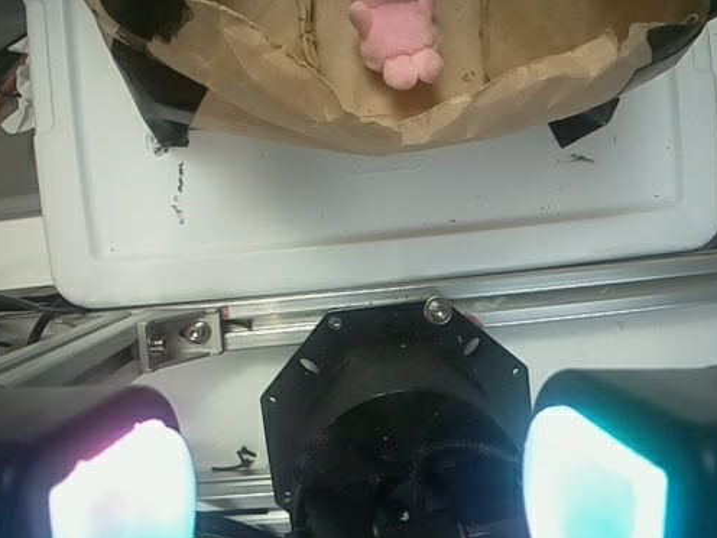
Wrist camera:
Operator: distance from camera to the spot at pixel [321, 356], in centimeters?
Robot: It's roughly 27.8 cm from the lens.
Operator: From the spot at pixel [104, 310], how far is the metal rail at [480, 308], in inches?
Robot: I'd say 9.3 in.
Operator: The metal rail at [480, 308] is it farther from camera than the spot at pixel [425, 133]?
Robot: Yes
